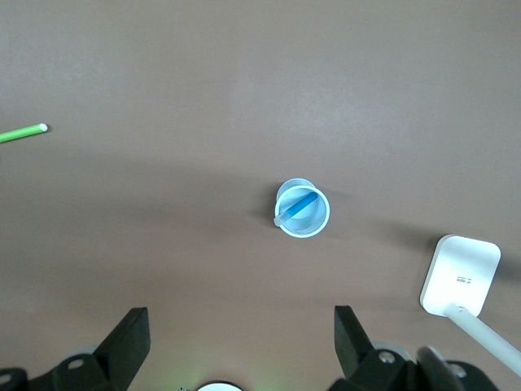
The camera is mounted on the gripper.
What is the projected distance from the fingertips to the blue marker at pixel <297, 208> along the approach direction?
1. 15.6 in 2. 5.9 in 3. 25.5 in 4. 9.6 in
1
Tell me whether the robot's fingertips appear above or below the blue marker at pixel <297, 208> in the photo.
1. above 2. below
2
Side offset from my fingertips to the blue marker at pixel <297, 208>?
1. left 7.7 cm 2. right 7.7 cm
2
